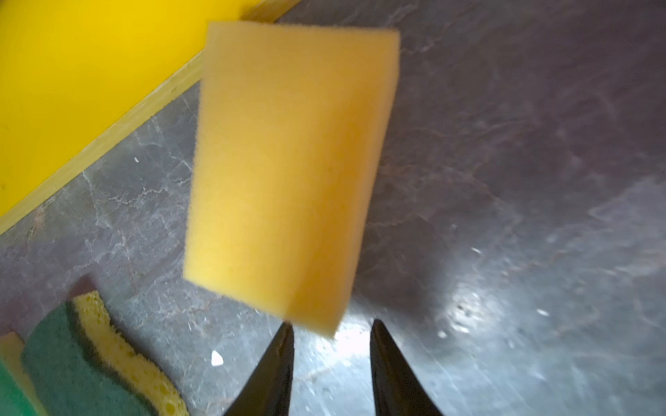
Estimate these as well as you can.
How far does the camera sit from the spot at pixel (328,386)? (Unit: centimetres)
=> 12.0 cm
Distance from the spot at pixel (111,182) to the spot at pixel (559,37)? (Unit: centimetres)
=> 23.3 cm
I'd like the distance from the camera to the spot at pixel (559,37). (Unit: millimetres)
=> 83 mm
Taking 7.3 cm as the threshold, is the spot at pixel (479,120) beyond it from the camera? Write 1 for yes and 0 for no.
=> 1
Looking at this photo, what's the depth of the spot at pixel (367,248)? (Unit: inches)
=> 4.2 in
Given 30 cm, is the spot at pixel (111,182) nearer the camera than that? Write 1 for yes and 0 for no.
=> 1
